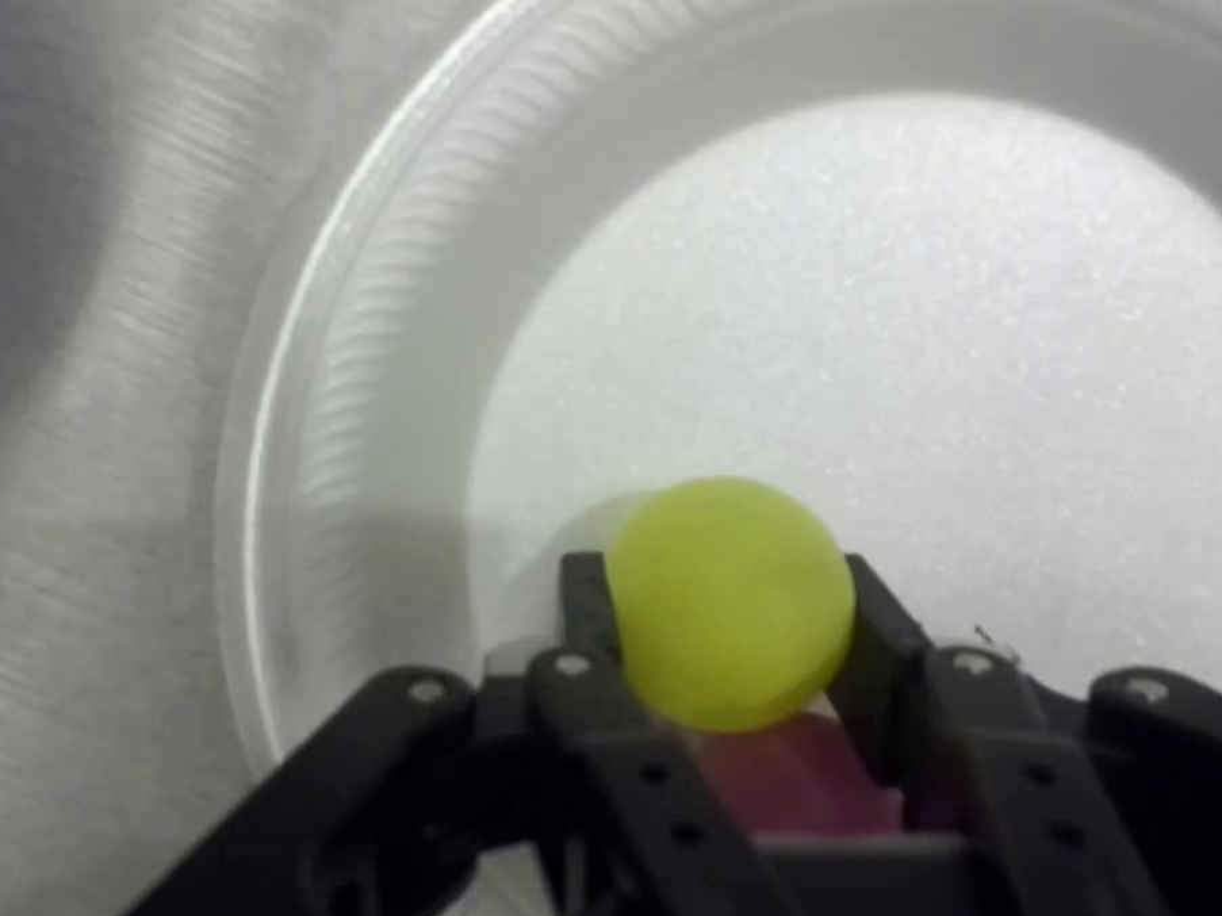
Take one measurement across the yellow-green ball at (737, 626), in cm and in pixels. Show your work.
Actual span: about 4.0 cm
Endpoints: (711, 478), (756, 727)
Span in pixels = sqrt((756 - 711)^2 + (727 - 478)^2) = 253 px
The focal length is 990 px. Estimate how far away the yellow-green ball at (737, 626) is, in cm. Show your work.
Distance from the camera = focal length * actual span / span in pixels = 990 * 4.0 / 253 = 15.7 cm
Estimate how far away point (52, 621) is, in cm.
18.2
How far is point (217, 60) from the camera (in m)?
0.17
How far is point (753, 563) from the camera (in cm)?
15.3
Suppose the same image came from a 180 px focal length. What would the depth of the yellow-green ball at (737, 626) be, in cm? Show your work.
Distance from the camera = focal length * actual span / span in pixels = 180 * 4.0 / 253 = 2.8 cm
